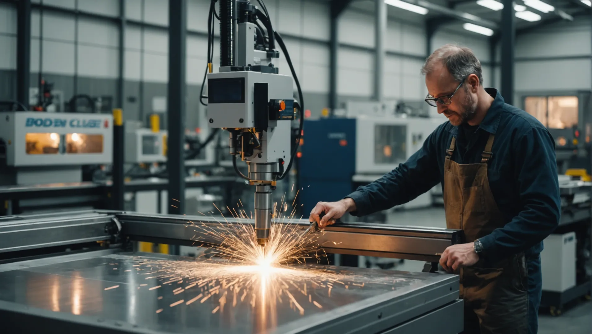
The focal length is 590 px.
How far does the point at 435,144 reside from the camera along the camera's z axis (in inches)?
83.8

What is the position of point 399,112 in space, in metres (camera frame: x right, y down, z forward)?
(1.22, -0.65, 6.95)

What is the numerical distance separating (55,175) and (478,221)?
401cm

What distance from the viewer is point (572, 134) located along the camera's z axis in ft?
24.4

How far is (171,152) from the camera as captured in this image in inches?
167

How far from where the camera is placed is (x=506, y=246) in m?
1.69

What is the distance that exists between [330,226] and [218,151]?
6.48m

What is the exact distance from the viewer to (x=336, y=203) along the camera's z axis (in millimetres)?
1964

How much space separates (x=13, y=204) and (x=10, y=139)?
0.71 metres

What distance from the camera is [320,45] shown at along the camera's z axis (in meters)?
13.0

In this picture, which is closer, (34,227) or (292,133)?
(34,227)

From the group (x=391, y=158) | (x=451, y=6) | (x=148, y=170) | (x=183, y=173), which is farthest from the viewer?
(x=451, y=6)

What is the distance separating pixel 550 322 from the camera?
14.0 feet

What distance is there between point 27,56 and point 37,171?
3.39m

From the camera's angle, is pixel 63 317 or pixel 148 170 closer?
pixel 63 317

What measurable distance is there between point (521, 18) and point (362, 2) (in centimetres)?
509

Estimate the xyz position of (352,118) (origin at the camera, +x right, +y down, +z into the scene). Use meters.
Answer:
(0.54, -0.47, 5.69)

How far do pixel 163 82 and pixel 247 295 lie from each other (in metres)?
9.26

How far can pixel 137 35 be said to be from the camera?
32.1ft

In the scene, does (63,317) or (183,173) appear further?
(183,173)

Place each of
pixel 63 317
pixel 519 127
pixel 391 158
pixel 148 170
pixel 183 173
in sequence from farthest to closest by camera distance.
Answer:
pixel 148 170
pixel 391 158
pixel 183 173
pixel 519 127
pixel 63 317

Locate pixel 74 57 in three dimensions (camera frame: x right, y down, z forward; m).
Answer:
(-3.36, -1.65, 8.95)

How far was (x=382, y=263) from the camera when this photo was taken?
528 cm
